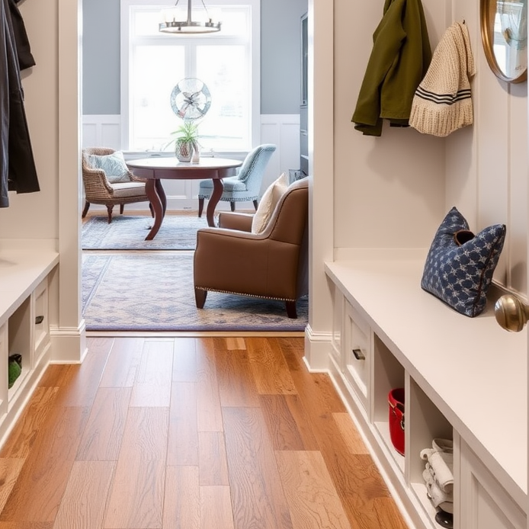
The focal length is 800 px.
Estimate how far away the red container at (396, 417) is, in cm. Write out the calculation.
Edge pixels: (399, 387), (399, 454)
Actual size ≈ 21.1 cm
Apparent size = 454 - 387 = 67 px
Distance = focal length * actual size / apparent size = 800 * 21.1 / 67 = 251.9 cm
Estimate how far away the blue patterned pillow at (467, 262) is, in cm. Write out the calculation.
Edge pixels: (494, 224), (467, 316)
Actual size ≈ 33.0 cm
Apparent size = sqrt((494 - 467)^2 + (316 - 224)^2) = 96 px
Distance = focal length * actual size / apparent size = 800 * 33.0 / 96 = 275.0 cm
